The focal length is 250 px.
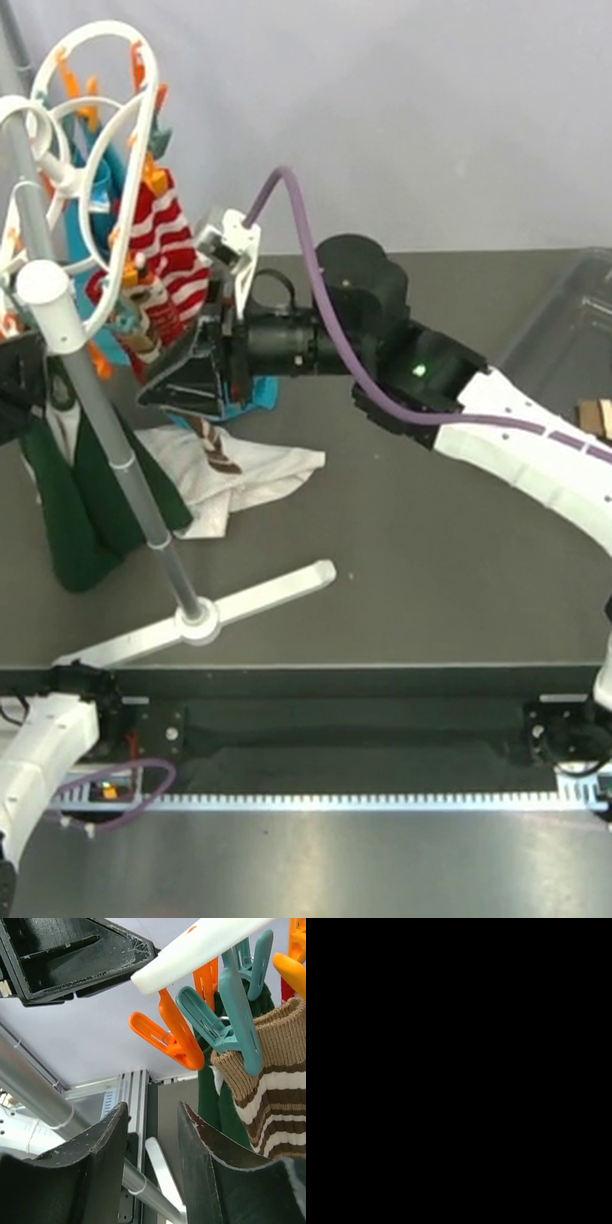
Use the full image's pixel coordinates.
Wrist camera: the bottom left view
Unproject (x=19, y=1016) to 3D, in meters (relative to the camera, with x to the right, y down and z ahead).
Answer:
(-0.332, -0.134, 0.626)

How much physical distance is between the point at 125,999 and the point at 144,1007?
0.048 m

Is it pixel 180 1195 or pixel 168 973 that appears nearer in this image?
pixel 168 973

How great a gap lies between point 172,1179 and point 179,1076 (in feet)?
0.984

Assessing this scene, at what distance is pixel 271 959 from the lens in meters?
0.503

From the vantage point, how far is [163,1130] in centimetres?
60.5

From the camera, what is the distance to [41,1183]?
0.043 m

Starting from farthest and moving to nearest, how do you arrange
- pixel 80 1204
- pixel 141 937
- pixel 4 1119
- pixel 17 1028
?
pixel 17 1028 > pixel 4 1119 > pixel 141 937 > pixel 80 1204

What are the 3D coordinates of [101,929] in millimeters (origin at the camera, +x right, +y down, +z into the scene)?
(-31, -84, 149)

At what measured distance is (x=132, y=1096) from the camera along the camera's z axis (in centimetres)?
70.1

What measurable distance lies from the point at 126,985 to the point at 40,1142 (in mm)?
363

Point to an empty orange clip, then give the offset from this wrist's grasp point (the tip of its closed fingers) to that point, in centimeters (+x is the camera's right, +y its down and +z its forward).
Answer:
(168, 1036), offset (1.0, -4.2, 0.2)

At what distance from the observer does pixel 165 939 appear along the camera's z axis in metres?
0.479

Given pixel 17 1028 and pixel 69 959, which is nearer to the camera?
pixel 69 959

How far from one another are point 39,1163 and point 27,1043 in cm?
71.0

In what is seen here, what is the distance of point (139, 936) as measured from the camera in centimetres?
14.8

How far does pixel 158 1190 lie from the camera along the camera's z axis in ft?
1.053

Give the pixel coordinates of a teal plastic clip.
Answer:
(235, 1026)

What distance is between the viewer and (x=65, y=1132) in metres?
0.172

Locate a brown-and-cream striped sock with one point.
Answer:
(286, 1096)
